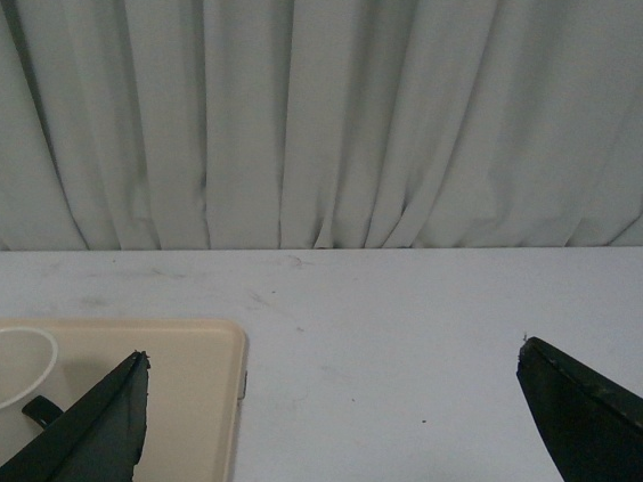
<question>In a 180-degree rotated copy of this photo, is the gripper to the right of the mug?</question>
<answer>No</answer>
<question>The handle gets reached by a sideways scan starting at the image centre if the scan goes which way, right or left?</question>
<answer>Left</answer>
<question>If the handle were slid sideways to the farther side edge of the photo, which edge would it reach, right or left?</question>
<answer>Right</answer>
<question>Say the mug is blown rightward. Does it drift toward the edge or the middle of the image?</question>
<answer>The middle</answer>
